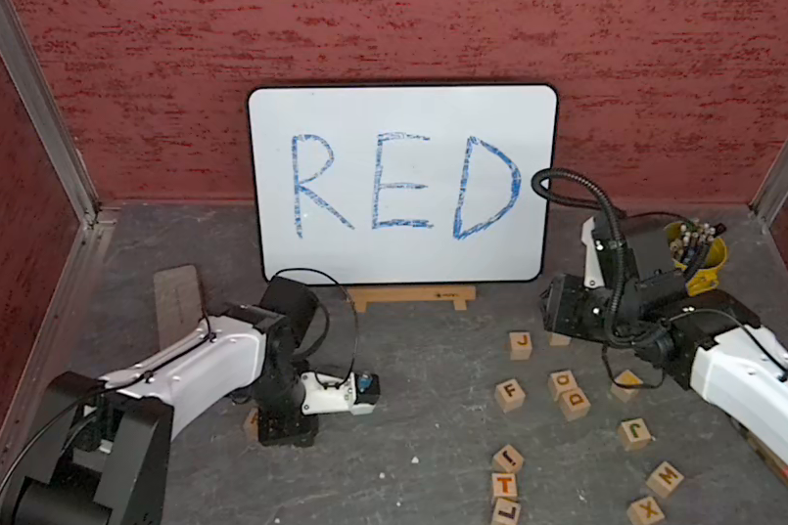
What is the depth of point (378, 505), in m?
0.900
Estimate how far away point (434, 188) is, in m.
0.999
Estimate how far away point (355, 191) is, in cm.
99.5
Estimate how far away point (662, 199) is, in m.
1.273
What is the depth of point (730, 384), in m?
0.553
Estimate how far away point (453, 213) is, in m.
1.014
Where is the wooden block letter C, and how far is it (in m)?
(633, 434), 0.932 m
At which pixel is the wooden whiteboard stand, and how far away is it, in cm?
(362, 296), 104.6 cm
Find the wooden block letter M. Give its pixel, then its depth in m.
(666, 477), 0.899 m
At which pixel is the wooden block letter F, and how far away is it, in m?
(511, 396), 0.967 m
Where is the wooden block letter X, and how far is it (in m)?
(642, 514), 0.867 m
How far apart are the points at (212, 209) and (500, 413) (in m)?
0.607
